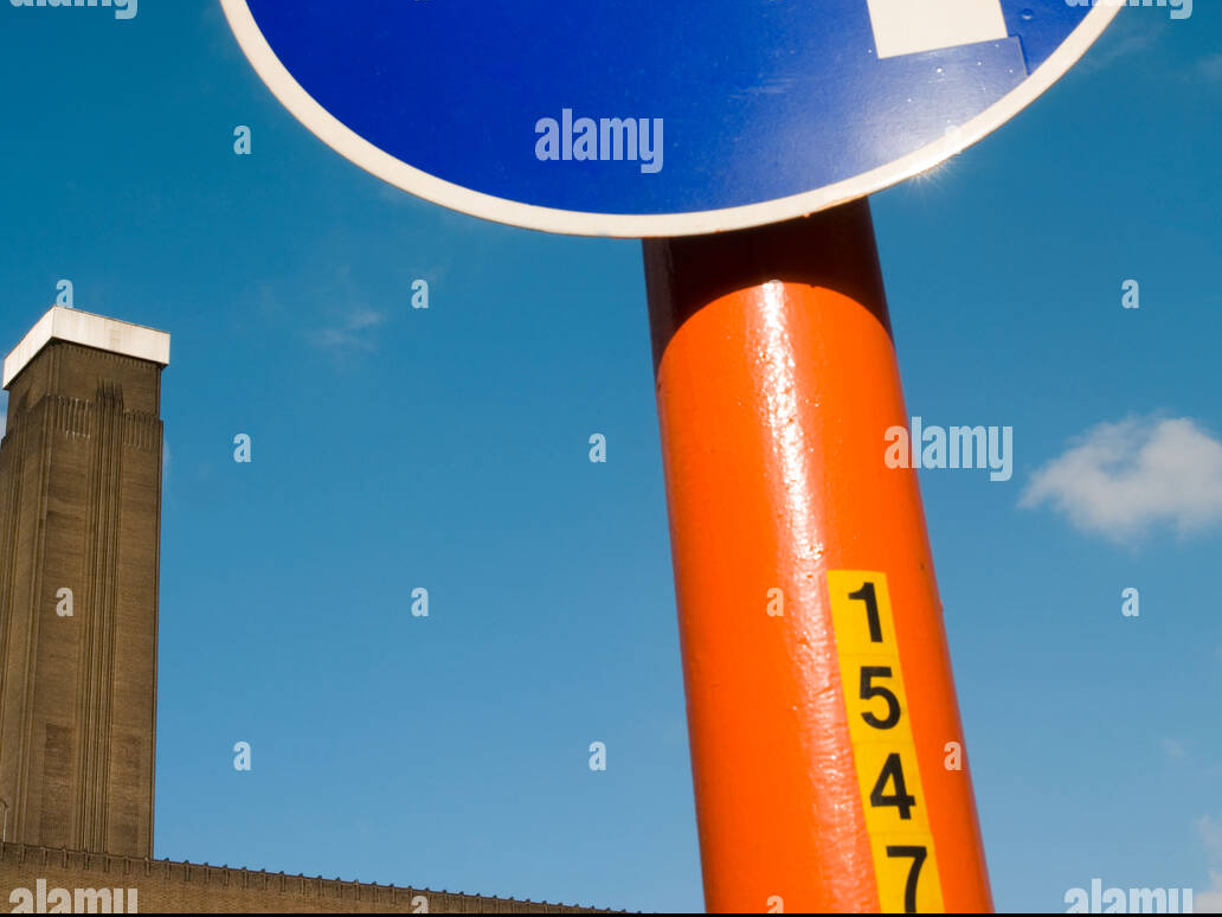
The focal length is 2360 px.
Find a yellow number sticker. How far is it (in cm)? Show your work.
Pixel: (882, 741)
Edge pixels: (853, 569), (914, 909)
Size in pixels = √((914 − 853)² + (909 − 569)²) = 345 px
Physical size ≈ 17.8 cm
Distance from the camera = focal length × physical size ÷ size in pixels = 2360 × 17.8 ÷ 345 = 121.8 cm
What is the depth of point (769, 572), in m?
1.26
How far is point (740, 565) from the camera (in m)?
1.27
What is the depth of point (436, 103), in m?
1.39
